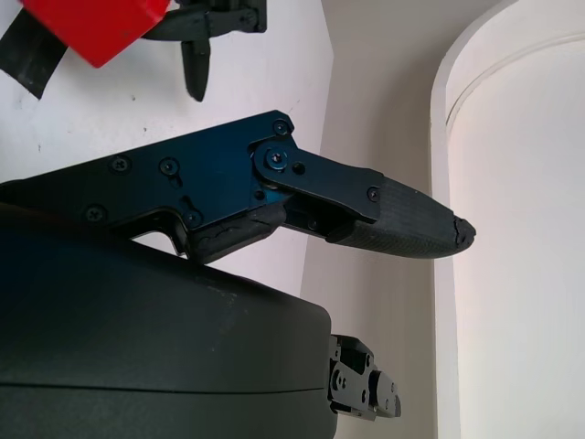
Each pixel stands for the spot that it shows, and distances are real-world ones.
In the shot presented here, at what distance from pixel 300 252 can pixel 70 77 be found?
576 mm

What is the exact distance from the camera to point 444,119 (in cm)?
70.7

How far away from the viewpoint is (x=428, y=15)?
0.949 metres

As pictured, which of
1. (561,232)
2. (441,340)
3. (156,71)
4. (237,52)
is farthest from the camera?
(561,232)

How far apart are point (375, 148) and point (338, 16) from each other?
1.490 ft

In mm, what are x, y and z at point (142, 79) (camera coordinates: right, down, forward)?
(-134, -120, 303)

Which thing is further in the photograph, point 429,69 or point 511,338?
point 429,69

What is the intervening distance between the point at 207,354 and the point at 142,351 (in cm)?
1.2

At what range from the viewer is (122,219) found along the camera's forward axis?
7.4cm

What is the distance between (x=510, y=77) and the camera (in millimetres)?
834

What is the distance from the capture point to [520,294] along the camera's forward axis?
658mm

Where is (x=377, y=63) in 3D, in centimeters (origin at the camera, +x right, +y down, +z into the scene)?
(20.2, -41.1, 93.7)

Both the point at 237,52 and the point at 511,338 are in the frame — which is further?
the point at 511,338

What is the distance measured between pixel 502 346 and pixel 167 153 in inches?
28.35

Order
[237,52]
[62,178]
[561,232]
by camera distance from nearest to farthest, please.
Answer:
[62,178]
[237,52]
[561,232]

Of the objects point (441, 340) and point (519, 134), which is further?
point (519, 134)

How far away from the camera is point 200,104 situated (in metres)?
0.389

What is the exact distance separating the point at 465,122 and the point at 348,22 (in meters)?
0.450

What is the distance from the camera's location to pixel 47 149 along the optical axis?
22.6cm

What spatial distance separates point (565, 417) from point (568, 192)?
0.404 meters

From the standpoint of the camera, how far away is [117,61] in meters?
0.277

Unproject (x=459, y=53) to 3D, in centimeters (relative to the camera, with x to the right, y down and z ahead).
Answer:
(33.4, -35.0, 74.7)

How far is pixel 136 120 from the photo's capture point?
300mm
